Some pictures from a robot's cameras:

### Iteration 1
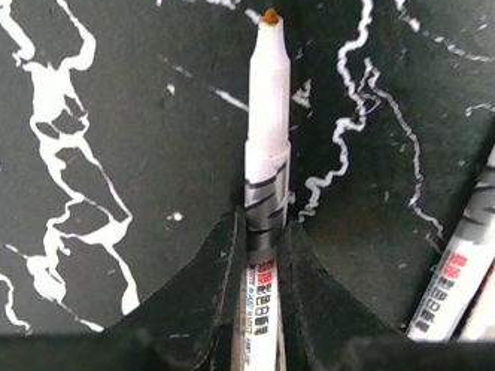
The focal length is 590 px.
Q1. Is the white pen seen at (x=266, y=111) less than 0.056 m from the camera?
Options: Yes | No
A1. No


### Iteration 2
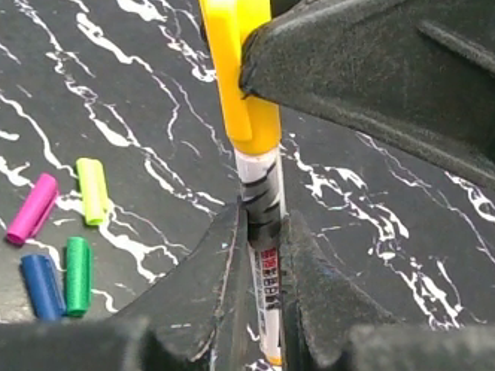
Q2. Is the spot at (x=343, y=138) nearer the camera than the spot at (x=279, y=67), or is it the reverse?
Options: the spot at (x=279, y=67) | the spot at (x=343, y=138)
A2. the spot at (x=279, y=67)

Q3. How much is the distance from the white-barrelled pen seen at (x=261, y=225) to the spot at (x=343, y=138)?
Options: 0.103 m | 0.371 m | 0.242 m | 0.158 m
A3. 0.371 m

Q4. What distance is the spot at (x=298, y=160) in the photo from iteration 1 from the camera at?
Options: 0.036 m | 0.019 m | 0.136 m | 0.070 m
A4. 0.136 m


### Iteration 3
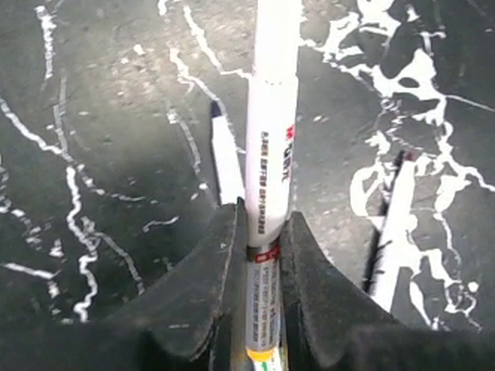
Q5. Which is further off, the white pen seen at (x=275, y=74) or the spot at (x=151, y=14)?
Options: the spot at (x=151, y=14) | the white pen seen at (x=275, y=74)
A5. the spot at (x=151, y=14)


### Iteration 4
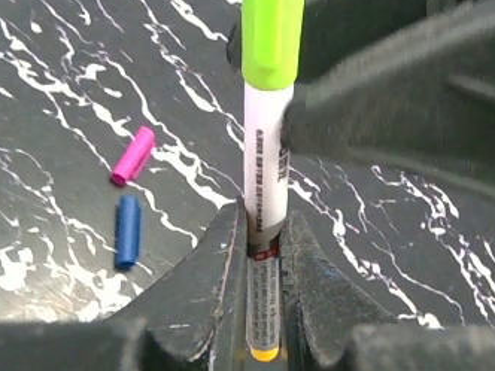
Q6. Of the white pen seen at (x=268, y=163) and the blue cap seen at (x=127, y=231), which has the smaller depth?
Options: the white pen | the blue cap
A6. the white pen

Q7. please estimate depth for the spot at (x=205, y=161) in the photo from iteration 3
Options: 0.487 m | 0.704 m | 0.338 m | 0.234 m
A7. 0.234 m

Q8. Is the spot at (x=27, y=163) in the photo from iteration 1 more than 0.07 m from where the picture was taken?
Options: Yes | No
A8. Yes


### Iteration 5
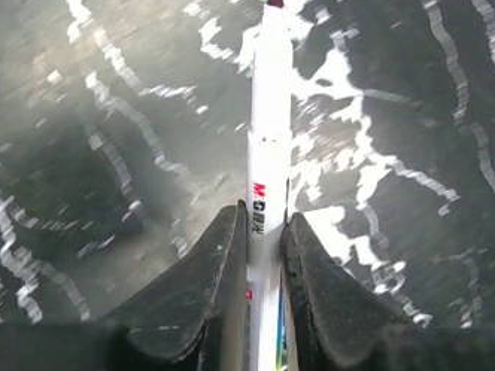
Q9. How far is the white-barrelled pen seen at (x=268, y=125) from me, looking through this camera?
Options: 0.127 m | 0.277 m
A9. 0.127 m

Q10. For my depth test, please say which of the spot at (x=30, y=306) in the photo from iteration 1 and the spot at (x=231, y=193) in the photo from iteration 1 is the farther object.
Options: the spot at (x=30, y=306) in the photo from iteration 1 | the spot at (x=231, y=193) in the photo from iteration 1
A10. the spot at (x=30, y=306) in the photo from iteration 1

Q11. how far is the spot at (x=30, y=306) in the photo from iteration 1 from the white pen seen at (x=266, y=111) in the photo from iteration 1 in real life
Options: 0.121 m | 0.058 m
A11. 0.121 m


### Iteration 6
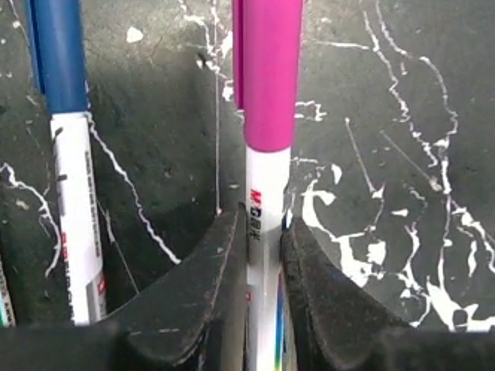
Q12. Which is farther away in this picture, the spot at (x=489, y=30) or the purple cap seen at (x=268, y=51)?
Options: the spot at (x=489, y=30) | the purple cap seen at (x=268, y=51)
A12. the spot at (x=489, y=30)

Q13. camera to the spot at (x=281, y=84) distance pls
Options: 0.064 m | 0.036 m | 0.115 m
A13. 0.115 m

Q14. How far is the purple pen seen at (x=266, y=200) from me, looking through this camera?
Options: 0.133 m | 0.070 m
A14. 0.133 m

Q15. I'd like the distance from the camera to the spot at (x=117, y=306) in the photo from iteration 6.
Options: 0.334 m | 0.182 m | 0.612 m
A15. 0.182 m

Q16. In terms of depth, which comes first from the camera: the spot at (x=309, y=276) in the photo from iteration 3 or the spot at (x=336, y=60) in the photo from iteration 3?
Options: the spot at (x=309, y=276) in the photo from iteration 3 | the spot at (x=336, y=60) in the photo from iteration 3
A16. the spot at (x=309, y=276) in the photo from iteration 3

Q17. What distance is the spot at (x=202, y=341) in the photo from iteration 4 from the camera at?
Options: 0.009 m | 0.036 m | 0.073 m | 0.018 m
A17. 0.073 m

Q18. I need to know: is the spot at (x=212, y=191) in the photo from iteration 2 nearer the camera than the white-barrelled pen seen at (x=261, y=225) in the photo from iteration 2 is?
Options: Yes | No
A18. No

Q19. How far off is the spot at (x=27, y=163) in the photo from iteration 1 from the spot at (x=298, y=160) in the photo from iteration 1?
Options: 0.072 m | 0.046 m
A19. 0.072 m

